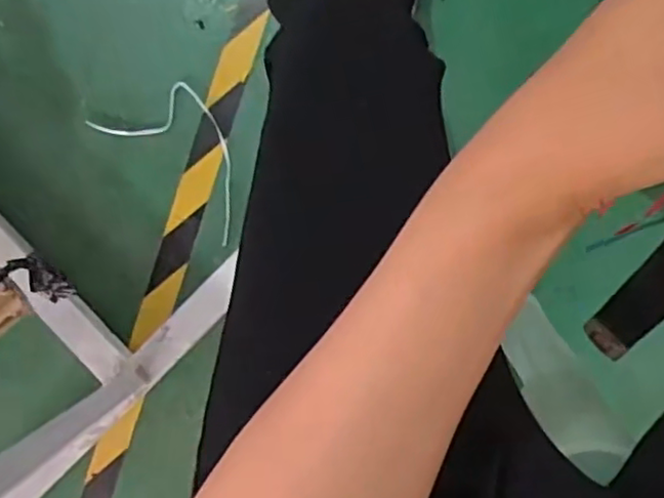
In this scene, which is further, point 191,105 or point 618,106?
point 191,105

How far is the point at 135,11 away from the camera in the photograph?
85.4cm

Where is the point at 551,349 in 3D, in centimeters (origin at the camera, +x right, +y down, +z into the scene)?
(19.7, 9.0, 60.8)

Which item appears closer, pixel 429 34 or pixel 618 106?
pixel 618 106

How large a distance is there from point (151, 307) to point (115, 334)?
60 millimetres

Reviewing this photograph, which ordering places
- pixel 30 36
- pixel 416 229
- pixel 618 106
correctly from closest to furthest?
pixel 618 106, pixel 416 229, pixel 30 36

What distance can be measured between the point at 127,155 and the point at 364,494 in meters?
0.719

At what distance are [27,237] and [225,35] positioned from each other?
1.203 feet

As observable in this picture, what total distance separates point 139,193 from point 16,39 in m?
0.240

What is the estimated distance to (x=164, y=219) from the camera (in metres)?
0.872

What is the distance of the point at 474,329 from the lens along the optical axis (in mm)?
218

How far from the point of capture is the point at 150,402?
894mm

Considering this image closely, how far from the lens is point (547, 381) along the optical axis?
1.779 ft

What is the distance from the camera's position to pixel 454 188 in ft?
0.721

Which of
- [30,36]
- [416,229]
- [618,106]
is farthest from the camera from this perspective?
[30,36]

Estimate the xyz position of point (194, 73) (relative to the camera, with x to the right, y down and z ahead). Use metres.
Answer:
(-0.177, -0.226, 0.862)

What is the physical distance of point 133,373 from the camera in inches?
34.16

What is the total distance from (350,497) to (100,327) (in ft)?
2.341

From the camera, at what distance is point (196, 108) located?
862mm

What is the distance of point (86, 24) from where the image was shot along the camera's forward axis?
85.3 cm

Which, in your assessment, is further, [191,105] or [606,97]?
[191,105]

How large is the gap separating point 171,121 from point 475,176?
0.711 metres

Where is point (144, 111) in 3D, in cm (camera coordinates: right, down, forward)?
(-24.1, -17.7, 86.2)
